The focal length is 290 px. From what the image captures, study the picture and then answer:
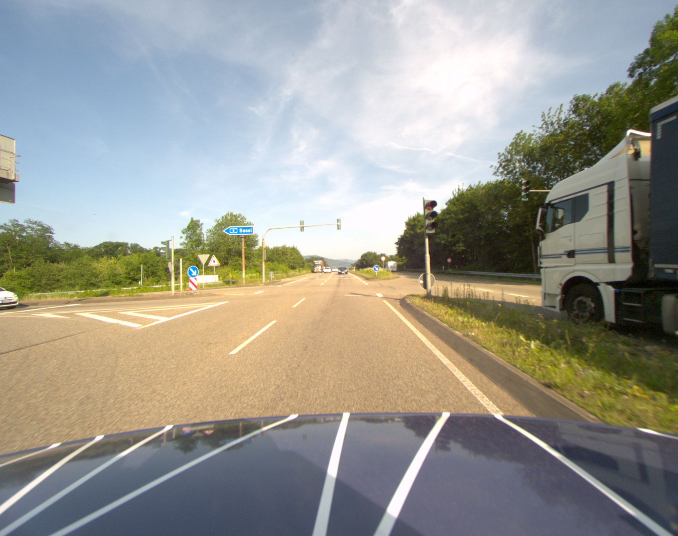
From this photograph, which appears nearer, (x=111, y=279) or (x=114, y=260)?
(x=111, y=279)

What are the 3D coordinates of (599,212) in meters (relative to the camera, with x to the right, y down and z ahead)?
(5.25, -1.11, 5.80)

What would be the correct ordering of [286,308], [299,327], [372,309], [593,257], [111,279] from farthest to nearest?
[111,279] → [286,308] → [372,309] → [299,327] → [593,257]

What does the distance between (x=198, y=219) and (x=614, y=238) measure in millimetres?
43959

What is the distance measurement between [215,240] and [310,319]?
40.8 meters

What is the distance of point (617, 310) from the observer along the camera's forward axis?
5483 mm

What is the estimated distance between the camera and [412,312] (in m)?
8.92

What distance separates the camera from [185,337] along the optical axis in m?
7.67

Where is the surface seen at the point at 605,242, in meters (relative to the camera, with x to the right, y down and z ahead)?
(5.24, -0.50, 5.67)

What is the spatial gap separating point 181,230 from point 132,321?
35.2 metres

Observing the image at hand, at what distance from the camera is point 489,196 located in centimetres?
3663

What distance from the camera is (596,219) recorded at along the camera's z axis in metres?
5.90

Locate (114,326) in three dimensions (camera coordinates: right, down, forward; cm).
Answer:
(-731, 189, 980)

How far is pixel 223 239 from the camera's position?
4489 cm

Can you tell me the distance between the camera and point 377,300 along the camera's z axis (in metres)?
13.4

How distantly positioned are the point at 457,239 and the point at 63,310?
4497cm

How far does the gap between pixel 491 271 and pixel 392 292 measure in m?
26.7

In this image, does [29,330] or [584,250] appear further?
[29,330]

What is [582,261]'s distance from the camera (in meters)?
6.24

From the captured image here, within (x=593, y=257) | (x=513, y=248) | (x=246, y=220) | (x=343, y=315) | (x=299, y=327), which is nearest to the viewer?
(x=593, y=257)

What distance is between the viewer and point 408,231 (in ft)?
231

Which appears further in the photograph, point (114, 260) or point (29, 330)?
point (114, 260)

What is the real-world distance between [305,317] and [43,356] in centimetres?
612
